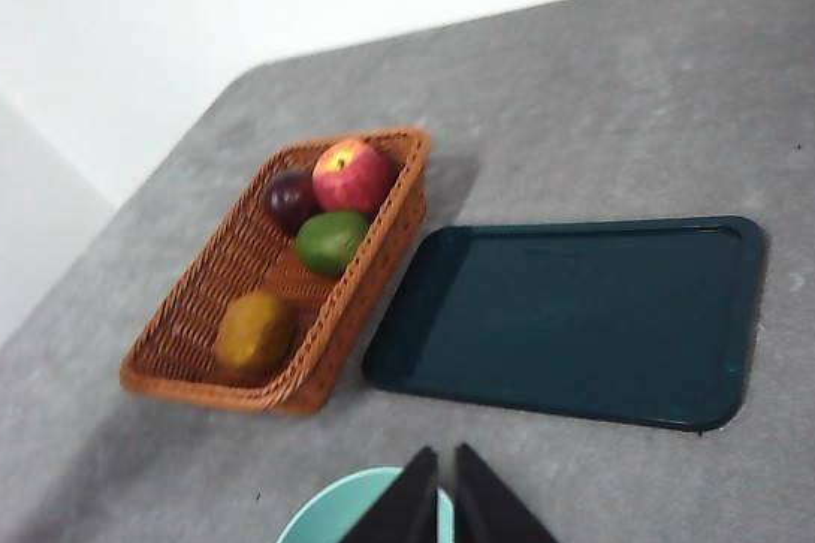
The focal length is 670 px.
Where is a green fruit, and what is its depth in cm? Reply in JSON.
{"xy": [334, 241], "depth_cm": 54.8}
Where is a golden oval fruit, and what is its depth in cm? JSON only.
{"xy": [254, 332], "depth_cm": 52.6}
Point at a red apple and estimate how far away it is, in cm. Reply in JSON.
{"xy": [350, 175], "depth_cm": 56.8}
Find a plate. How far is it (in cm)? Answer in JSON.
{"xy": [580, 320], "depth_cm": 45.7}
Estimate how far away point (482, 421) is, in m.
0.443
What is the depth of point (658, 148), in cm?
54.2
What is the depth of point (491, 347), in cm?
47.5
